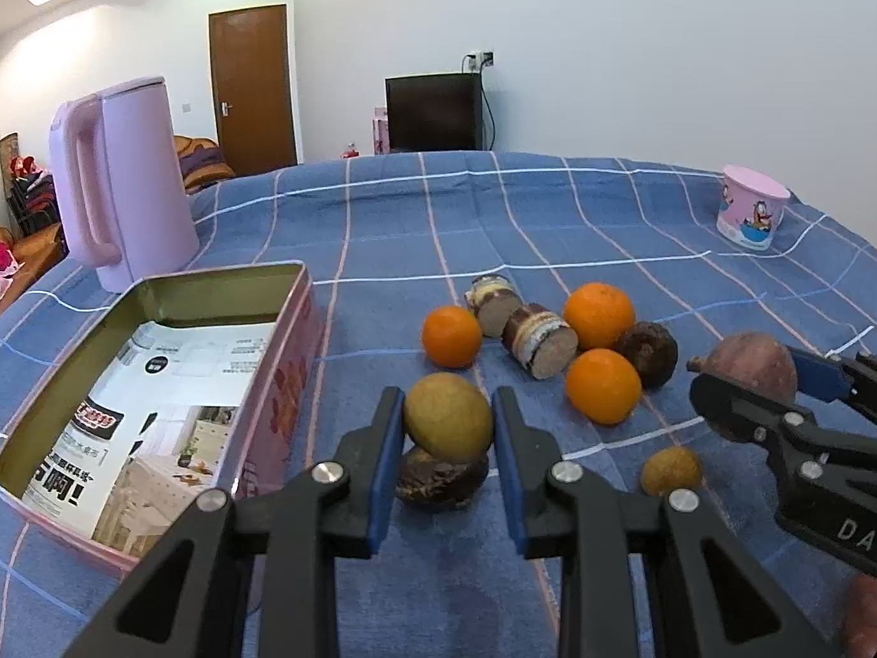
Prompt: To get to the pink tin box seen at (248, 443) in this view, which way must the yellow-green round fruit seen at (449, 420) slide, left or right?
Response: left

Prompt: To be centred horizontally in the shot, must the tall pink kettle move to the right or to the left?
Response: right

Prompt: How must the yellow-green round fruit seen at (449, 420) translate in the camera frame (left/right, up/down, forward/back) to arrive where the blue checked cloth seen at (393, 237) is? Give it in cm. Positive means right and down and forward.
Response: [-5.5, -9.6, 28.2]

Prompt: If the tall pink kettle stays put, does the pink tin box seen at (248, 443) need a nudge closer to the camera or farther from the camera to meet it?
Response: farther

